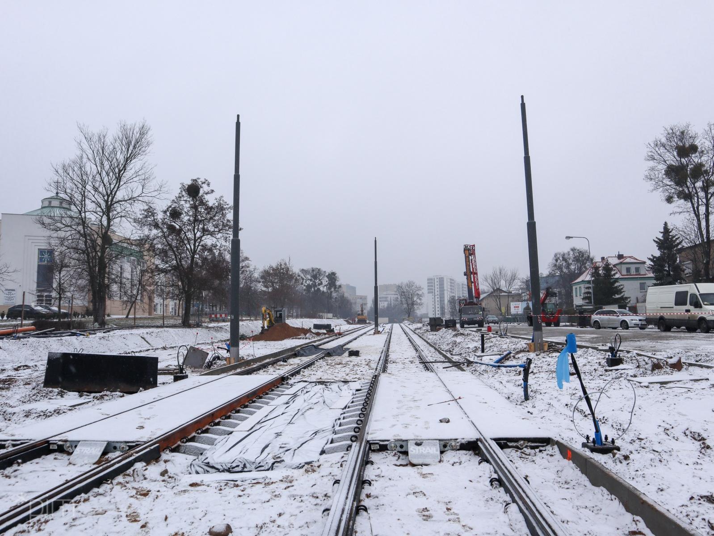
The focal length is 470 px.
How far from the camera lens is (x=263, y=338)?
29.3m

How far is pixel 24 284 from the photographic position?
67375mm

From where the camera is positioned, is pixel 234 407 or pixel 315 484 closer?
pixel 315 484

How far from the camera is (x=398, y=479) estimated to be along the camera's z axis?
4590mm

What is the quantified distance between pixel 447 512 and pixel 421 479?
2.46ft

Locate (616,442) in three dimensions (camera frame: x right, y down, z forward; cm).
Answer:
(293, 198, 534)

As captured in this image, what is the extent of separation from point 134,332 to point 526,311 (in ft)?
148

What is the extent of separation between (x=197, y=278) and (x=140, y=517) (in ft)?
106

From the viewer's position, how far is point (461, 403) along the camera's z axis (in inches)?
309

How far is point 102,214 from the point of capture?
1233 inches

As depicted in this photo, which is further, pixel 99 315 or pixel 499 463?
pixel 99 315

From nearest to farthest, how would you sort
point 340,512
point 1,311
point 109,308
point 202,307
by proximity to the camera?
point 340,512
point 202,307
point 1,311
point 109,308

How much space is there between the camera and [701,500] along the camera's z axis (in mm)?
3852

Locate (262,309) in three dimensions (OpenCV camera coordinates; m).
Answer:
(-6.68, 2.95, 33.41)

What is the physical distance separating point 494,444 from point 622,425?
1937 millimetres

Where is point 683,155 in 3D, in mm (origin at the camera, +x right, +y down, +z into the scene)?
(23672, -8171, 34219)

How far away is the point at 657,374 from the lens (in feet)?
29.9

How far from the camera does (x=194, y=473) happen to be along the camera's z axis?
4.93 m

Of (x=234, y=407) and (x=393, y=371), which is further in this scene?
(x=393, y=371)

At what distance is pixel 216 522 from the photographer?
3707 mm

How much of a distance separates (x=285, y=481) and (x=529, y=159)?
1255 centimetres

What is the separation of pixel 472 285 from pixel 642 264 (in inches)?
1973

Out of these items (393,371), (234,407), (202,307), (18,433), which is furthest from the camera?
(202,307)
